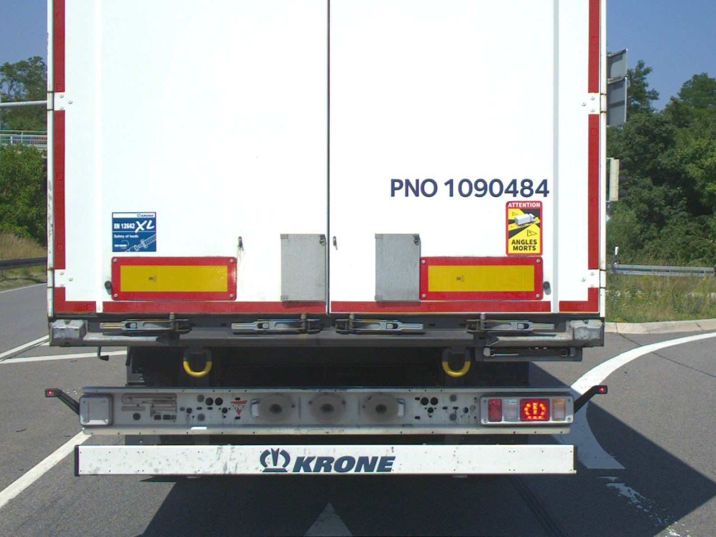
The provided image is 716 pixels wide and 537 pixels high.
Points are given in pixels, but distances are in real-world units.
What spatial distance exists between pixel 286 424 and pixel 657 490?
10.3ft

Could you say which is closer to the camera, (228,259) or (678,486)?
(228,259)

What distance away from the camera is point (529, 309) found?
7.04 metres

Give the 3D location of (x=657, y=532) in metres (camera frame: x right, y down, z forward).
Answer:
(1.57, 1.38, 8.03)

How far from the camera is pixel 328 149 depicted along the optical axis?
290 inches

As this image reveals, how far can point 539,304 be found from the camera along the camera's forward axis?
7037 mm

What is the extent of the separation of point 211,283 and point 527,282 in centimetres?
143

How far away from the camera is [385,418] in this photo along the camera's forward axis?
7.28 m

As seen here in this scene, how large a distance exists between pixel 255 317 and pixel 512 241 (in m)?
1.33

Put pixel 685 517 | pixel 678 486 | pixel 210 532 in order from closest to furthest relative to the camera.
pixel 210 532
pixel 685 517
pixel 678 486

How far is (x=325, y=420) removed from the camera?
7338 millimetres

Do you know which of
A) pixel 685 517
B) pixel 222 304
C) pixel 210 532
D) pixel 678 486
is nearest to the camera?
pixel 222 304

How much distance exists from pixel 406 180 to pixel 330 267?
537 millimetres

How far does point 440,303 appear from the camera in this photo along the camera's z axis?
6963 mm

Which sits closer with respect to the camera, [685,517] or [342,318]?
[342,318]

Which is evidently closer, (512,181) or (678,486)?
(512,181)

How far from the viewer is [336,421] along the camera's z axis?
735 centimetres

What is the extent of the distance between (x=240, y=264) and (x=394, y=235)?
0.75 meters

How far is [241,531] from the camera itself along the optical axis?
303 inches

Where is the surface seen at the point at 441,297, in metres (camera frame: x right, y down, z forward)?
(0.38, 0.13, 6.97)

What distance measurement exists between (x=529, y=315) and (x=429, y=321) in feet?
1.51

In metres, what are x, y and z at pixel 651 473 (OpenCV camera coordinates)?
(1.94, 1.35, 10.15)

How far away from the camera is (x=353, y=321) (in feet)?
22.8
